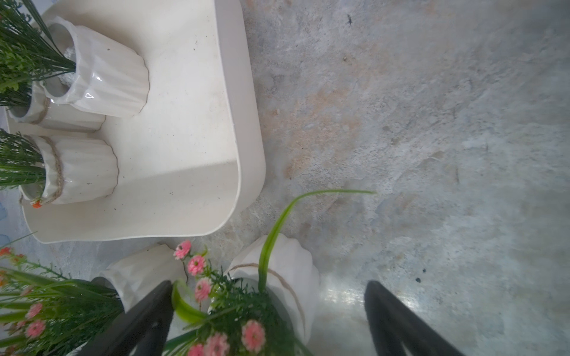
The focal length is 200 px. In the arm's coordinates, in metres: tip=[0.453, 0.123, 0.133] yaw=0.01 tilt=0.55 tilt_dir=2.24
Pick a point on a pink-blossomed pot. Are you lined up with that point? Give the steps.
Pink-blossomed pot: at (291, 272)
Where the gripper would land: (315, 224)
Gap right in the picture ≈ -0.010 m
Gap up in the picture ≈ -0.025 m
Picture right, in the arm's axes = (cos(yaw), sin(yaw)) = (cos(0.01), sin(0.01)) = (1.000, 0.010)
Picture up, in the arm's axes = (-sin(yaw), cos(yaw)) = (-0.010, 1.000)
Move = gap right × picture right + gap up × picture up = -0.010 × (1.000, 0.010) + (-0.025) × (-0.010, 1.000) = (-0.010, -0.025) m
New position = tip + move = (0.453, 0.123) + (-0.010, -0.025) = (0.443, 0.098) m
Length of the move = √((-0.010)² + (-0.025)²) = 0.027 m
Lined up (within 0.02 m)? 0.027 ≥ 0.02, so no
